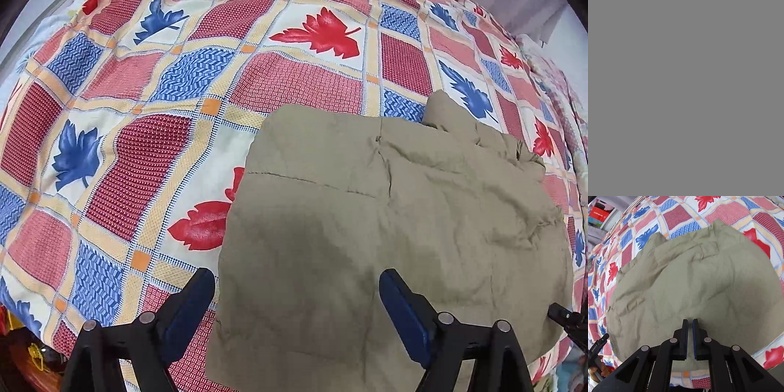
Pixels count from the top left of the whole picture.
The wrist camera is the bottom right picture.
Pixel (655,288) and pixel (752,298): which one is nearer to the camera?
Pixel (752,298) sits closer.
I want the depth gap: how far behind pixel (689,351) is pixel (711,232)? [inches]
Something like 1.8 in.
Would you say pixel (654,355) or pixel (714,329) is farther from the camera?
That's pixel (714,329).
